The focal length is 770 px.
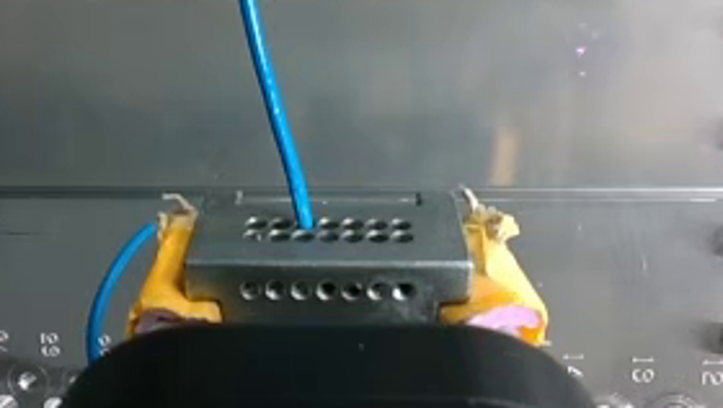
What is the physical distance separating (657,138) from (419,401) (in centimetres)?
17.4

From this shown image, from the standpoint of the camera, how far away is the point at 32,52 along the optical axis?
25.2 cm

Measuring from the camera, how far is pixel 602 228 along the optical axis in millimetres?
235

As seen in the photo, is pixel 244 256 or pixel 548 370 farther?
pixel 244 256

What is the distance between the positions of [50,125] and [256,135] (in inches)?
2.84

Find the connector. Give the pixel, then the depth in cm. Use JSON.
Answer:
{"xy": [324, 259], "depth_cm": 11.7}

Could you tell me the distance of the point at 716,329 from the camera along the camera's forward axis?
235 mm

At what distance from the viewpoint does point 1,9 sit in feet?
0.822

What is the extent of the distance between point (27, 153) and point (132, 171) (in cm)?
3.9

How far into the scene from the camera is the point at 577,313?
0.792 feet

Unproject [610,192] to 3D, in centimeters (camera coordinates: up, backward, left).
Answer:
(0.3, -23.2, -7.3)

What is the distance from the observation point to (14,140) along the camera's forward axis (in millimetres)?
260

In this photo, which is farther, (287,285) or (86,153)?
(86,153)

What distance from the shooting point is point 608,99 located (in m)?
0.227

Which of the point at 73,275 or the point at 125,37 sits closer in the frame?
the point at 125,37

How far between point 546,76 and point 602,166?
0.103 ft

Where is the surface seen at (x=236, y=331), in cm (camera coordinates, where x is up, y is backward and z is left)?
(-1.4, -8.5, 1.4)

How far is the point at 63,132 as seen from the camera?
0.841ft
